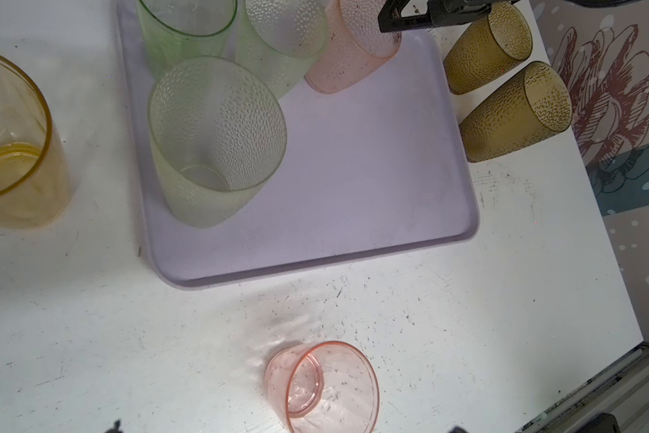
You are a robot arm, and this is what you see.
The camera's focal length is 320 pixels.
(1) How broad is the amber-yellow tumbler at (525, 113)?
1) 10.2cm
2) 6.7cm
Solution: 2)
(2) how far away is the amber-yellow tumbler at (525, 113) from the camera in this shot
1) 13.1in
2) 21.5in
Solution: 1)
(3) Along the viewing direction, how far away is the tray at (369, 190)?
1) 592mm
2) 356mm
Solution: 2)
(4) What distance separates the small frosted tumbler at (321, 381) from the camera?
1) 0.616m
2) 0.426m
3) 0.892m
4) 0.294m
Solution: 4)
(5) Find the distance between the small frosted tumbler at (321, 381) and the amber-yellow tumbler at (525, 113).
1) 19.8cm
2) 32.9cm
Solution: 2)
